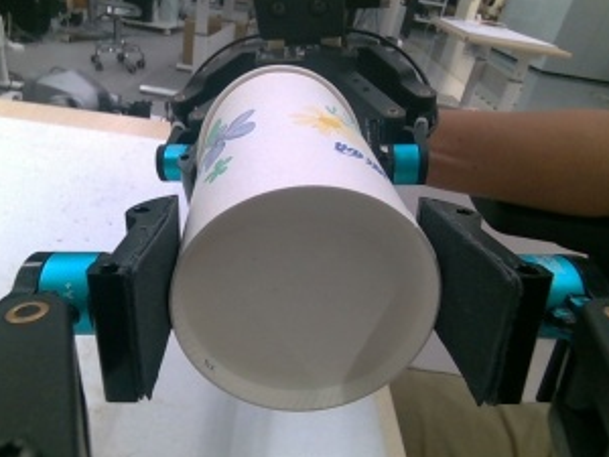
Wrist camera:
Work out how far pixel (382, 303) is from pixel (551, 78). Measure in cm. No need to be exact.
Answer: Estimated: 529cm.
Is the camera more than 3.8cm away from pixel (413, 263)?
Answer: Yes.
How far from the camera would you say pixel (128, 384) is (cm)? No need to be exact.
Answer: That's 7cm.
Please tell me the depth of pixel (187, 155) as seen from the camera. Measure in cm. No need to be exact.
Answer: Somewhere near 18cm.
